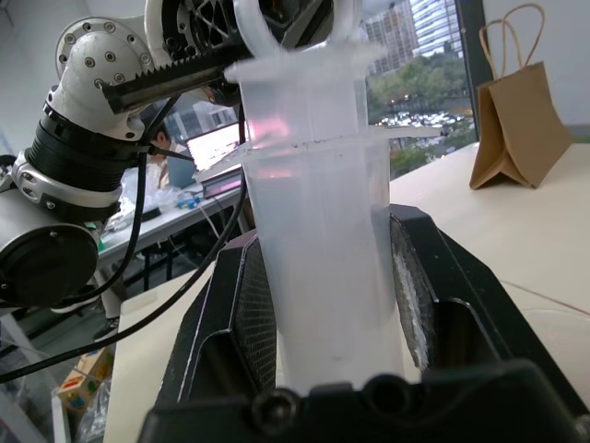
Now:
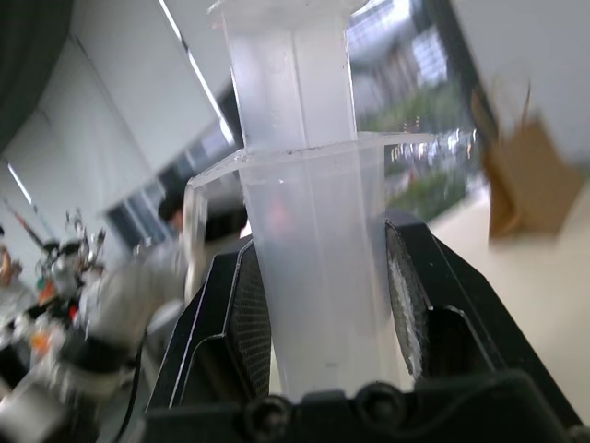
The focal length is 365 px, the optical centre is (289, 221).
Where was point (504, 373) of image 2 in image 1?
on the gripper
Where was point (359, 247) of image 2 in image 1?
moved
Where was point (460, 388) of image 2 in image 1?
on the gripper
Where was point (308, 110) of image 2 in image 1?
moved
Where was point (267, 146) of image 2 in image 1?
moved
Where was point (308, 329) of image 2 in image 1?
moved
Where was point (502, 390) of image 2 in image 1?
on the gripper
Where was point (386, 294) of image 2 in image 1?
on the gripper
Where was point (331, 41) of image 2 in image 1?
moved
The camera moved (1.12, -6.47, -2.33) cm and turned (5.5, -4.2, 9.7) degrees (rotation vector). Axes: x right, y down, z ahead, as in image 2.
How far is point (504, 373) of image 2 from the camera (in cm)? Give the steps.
Same point in image 1: it moves with the camera, so can't triangulate
Depth by eye ≈ 5.7 cm
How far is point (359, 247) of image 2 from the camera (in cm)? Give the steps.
Same point in image 1: it moved, so can't triangulate
Depth by eye ≈ 8.5 cm
